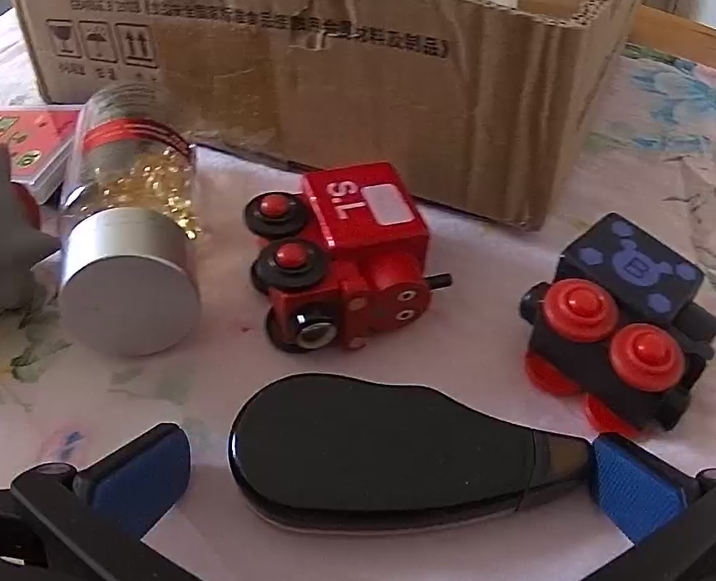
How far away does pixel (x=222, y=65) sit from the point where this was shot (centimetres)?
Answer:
20.8cm
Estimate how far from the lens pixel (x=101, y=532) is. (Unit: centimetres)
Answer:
7.0cm
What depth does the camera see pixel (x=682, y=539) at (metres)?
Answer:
0.067m
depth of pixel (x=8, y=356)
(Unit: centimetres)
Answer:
17.6cm
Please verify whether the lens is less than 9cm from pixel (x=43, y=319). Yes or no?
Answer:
no
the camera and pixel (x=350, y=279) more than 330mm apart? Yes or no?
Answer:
no
